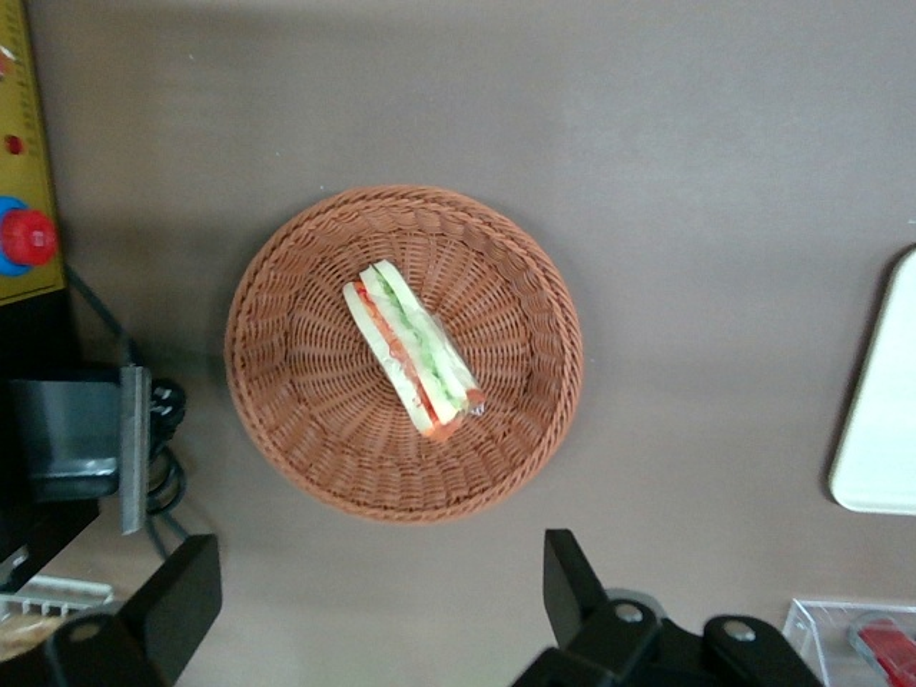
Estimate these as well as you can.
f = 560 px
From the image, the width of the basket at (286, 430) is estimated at 29.2 centimeters.
